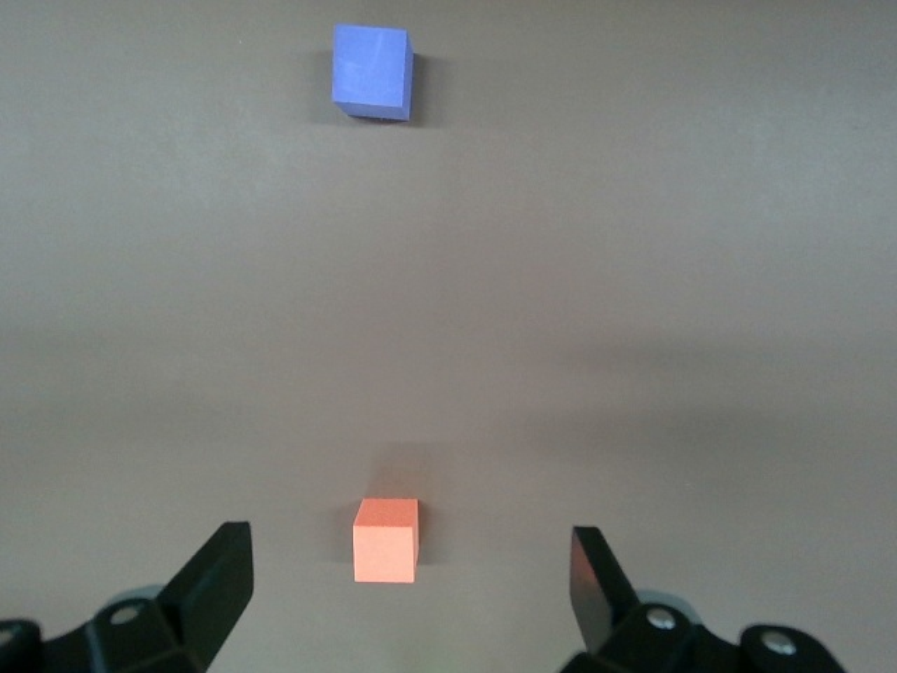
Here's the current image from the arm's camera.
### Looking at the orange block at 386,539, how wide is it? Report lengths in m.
Best guess: 0.064 metres.

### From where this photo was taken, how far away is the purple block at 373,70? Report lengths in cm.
Estimated at 44.7 centimetres.

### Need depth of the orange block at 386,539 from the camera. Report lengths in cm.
I'd estimate 54.1 centimetres.

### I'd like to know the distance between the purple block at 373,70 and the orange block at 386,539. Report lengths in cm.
About 43.2 centimetres apart.

